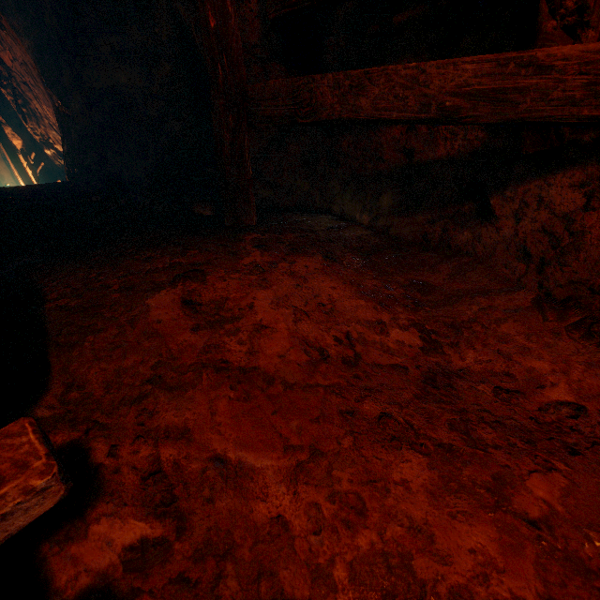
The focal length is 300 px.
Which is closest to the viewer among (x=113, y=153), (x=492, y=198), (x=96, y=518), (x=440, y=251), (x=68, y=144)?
(x=96, y=518)

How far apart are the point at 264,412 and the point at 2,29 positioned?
8.14 m

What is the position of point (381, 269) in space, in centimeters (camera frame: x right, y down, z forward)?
(51, -19, 189)

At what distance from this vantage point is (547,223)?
1.36 meters

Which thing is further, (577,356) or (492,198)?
(492,198)

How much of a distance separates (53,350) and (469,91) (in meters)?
2.12

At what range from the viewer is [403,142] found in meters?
2.01

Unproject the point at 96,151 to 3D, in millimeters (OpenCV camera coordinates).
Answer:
(-2886, -2103, 4246)

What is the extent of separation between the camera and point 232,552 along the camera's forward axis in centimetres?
75

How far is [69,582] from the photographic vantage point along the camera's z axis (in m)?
0.67

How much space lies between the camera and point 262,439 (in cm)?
97

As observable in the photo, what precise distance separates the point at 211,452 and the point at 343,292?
0.98 metres

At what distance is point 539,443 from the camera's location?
0.90 metres

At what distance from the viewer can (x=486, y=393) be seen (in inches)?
43.8

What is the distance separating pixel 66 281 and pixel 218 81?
5.10ft

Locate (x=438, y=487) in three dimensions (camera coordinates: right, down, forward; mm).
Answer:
(366, 495, 794)

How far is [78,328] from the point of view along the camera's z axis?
1.41 m

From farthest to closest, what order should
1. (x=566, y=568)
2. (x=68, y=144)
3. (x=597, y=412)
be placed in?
1. (x=68, y=144)
2. (x=597, y=412)
3. (x=566, y=568)

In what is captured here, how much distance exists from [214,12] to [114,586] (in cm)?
258

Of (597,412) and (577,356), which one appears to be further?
(577,356)

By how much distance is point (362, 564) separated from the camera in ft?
2.29

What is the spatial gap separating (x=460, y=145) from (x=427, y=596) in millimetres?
1983

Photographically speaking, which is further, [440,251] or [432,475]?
[440,251]
